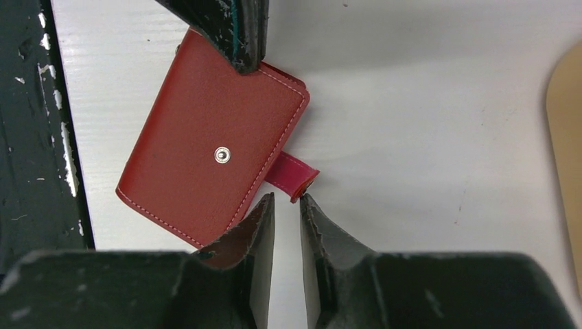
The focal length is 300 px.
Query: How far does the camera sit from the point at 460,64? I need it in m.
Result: 0.17 meters
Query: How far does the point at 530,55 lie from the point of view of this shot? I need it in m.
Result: 0.16 meters
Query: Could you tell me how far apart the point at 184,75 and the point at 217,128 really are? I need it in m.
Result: 0.03 meters
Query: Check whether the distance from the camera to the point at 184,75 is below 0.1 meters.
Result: nope
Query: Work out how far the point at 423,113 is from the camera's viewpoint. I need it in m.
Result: 0.17 meters
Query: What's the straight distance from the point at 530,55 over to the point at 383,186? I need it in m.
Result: 0.11 meters
